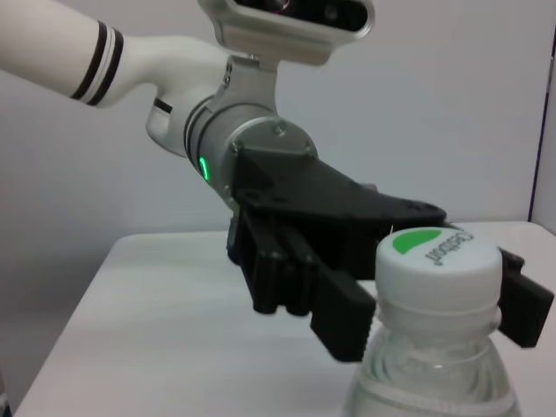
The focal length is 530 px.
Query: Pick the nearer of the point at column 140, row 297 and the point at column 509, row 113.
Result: That would be the point at column 140, row 297.
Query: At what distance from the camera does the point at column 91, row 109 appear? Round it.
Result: I'd say 70 cm.
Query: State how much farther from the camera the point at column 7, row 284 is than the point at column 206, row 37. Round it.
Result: Something like 11 cm.
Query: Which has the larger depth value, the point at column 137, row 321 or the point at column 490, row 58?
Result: Looks like the point at column 490, row 58.
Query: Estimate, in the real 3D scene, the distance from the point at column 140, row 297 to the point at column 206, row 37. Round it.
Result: My estimate is 33 cm.
